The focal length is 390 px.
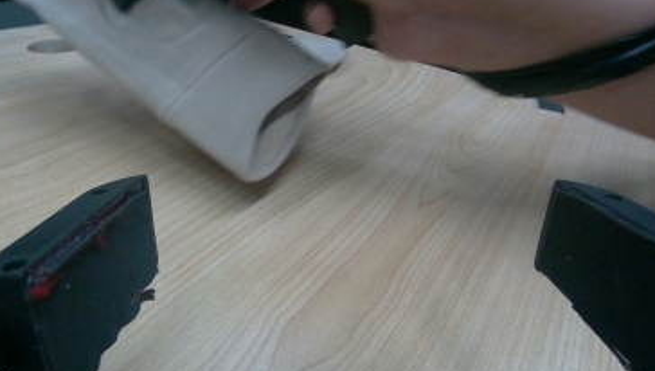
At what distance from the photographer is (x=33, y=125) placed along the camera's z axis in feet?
0.812

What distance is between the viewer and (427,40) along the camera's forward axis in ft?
0.503

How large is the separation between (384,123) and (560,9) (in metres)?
0.174

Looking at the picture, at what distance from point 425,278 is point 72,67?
13.55 inches

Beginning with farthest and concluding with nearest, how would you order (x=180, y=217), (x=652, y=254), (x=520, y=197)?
(x=520, y=197) > (x=180, y=217) > (x=652, y=254)

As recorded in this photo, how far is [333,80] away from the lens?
14.34 inches

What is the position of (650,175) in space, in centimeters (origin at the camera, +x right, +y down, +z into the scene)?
(21.9, -0.7, 27.4)

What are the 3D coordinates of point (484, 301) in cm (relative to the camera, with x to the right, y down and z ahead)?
(6.7, 4.9, 16.9)

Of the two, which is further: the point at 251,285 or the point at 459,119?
the point at 459,119

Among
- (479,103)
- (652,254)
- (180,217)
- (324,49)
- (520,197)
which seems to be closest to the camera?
(652,254)

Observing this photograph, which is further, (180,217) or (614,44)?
(180,217)

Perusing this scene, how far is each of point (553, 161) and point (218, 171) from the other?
22.6cm

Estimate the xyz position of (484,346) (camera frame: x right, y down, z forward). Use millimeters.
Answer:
(59, 61, 151)

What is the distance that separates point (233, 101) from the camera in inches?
7.59

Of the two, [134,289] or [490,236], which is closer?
[134,289]

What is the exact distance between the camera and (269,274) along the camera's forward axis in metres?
0.168

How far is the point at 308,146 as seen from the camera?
0.857 feet

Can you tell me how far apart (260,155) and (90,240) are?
0.140 metres

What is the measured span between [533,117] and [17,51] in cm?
47.4

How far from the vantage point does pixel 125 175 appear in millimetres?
214

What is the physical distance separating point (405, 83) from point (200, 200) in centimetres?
24.6

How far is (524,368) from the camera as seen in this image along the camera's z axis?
0.479 ft

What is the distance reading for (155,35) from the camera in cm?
19.8
